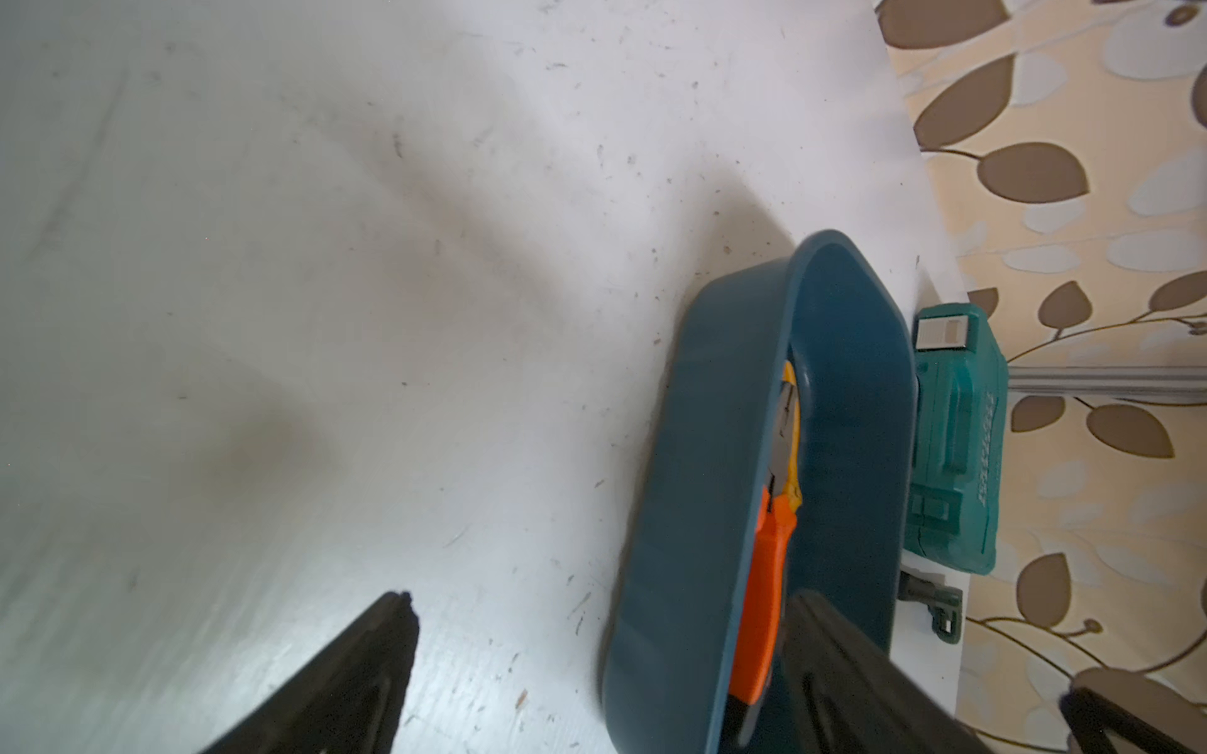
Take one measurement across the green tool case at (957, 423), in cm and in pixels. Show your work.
Real size ~ 23.9 cm
Endpoints: (950, 566), (964, 303)
Apparent size = sqrt((964 - 950)**2 + (566 - 303)**2) = 263 px
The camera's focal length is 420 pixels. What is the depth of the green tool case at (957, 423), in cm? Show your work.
Distance from the camera = focal length * real size / apparent size = 420 * 23.9 / 263 = 38.2 cm
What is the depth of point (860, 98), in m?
0.365
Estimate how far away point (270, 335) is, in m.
0.113
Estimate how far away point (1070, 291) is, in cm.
58.4
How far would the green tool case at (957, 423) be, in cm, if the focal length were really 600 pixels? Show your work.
Distance from the camera = focal length * real size / apparent size = 600 * 23.9 / 263 = 54.5 cm
